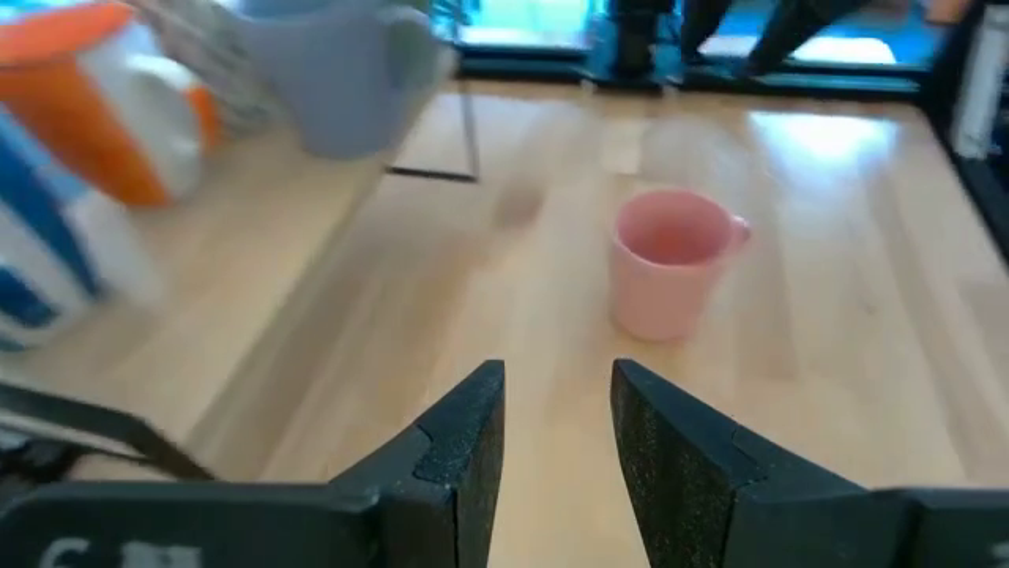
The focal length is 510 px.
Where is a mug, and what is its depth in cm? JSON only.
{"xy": [678, 235], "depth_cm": 40.2}
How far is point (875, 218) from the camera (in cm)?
50.3
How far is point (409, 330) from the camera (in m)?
0.446
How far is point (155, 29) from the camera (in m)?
0.304
